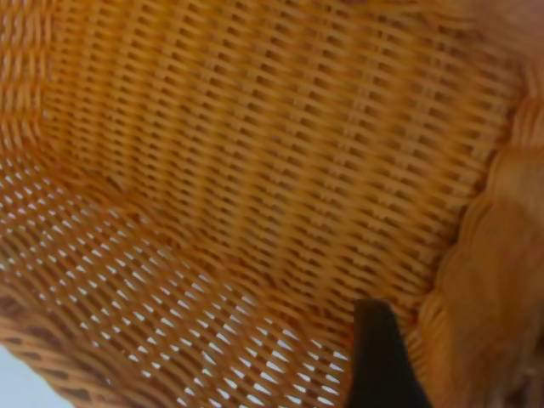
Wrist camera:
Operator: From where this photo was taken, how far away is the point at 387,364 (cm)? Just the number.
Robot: 9.5
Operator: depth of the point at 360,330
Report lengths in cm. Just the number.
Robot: 11.0
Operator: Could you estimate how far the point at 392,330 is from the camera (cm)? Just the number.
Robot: 10.8
